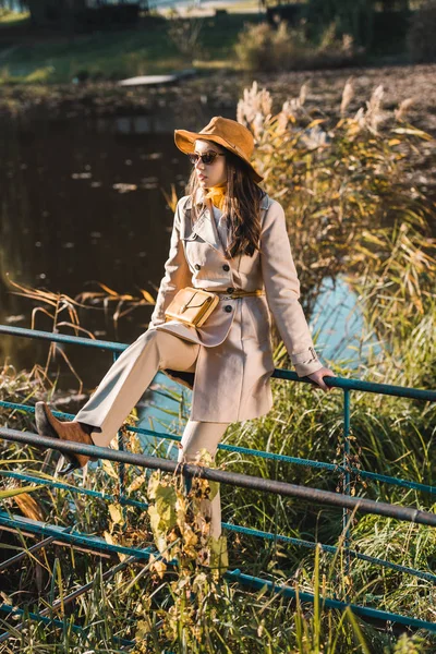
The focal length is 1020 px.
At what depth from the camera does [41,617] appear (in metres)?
2.54

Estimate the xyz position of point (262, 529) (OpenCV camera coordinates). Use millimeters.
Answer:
(167, 766, 3859)

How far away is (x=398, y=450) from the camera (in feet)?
14.2

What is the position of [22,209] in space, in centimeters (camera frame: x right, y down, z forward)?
(-212, -127, 1104)

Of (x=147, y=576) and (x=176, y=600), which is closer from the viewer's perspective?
(x=176, y=600)

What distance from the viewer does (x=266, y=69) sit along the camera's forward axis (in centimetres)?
2408

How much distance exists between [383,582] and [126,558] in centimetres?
98

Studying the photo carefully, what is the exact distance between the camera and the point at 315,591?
2.00m

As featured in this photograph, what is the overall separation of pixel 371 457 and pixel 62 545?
162 centimetres

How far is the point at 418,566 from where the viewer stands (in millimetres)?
3307

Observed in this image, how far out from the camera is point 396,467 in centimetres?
415

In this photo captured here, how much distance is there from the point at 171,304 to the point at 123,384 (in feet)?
1.35

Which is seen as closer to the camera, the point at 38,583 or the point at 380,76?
the point at 38,583

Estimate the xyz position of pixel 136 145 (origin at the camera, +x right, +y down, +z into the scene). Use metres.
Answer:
(-1.15, -2.57, 14.42)

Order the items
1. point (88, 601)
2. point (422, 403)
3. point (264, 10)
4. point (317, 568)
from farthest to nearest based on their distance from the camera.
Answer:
point (264, 10) > point (422, 403) > point (88, 601) > point (317, 568)

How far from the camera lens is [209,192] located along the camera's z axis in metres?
3.00

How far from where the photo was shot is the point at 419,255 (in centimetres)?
545

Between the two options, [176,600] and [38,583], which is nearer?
[176,600]

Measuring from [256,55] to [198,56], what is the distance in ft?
11.0

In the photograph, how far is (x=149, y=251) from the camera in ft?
30.0

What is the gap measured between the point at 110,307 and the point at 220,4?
38935 millimetres

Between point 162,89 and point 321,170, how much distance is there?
16.7 meters

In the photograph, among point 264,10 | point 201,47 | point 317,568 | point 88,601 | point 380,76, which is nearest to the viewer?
point 317,568
